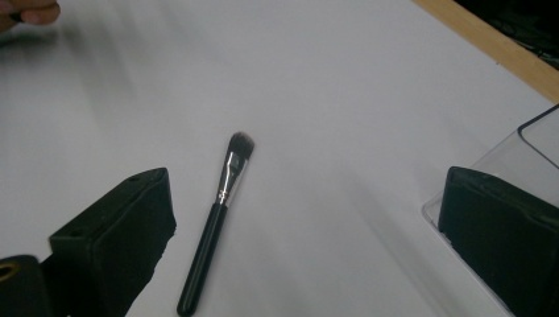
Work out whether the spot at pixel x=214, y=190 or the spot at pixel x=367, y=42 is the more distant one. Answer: spot at pixel x=367, y=42
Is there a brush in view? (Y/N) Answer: Y
